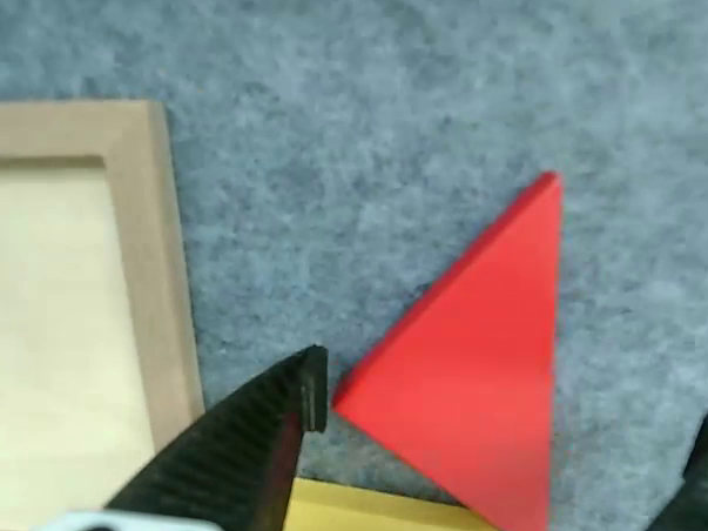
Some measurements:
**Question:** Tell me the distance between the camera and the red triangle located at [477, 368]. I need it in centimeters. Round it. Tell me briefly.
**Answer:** Estimated at 11 cm.

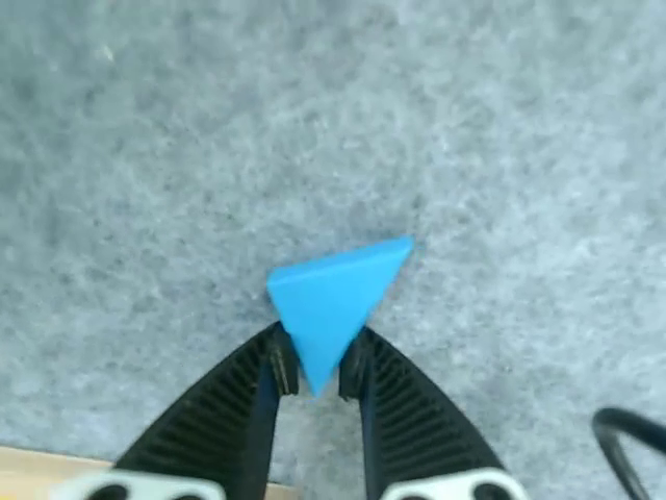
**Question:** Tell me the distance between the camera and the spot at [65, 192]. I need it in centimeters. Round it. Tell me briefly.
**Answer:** Estimated at 11 cm.

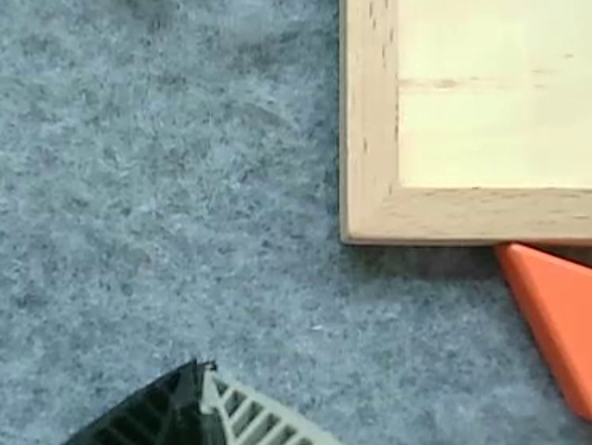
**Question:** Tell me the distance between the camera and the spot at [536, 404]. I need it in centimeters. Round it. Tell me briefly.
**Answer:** Estimated at 14 cm.

